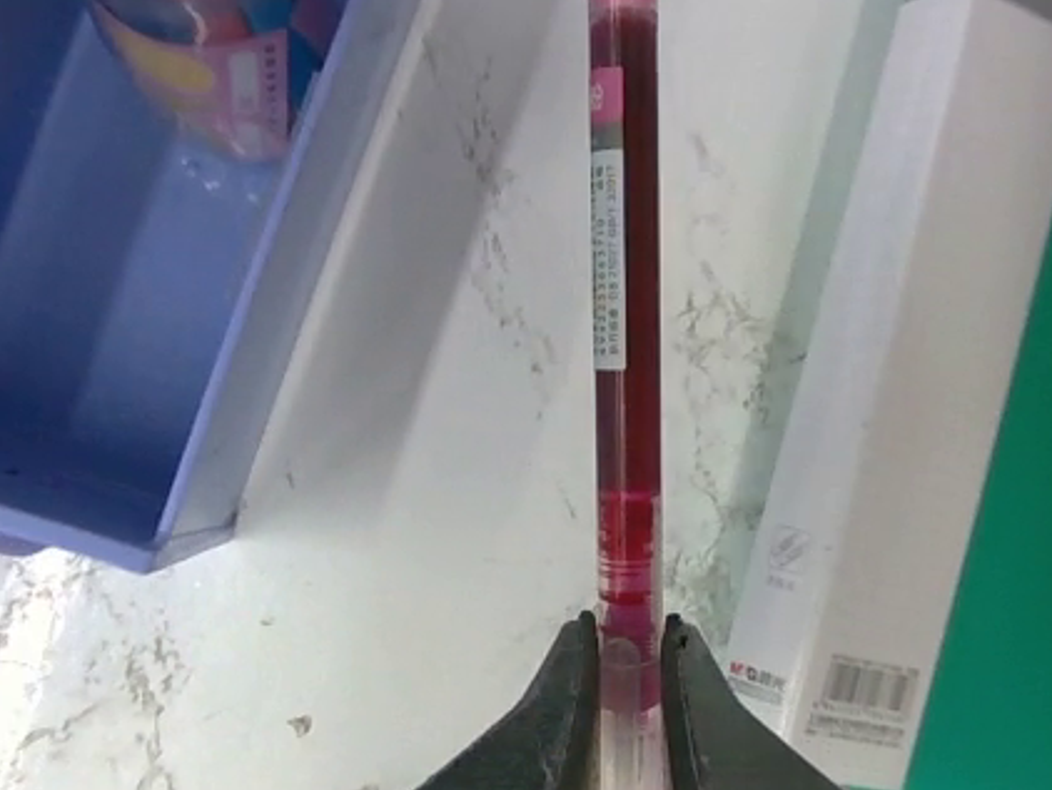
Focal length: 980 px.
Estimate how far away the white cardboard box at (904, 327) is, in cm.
23.3
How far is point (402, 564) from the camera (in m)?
0.25
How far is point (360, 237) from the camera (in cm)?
24.6
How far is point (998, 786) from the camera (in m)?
0.24
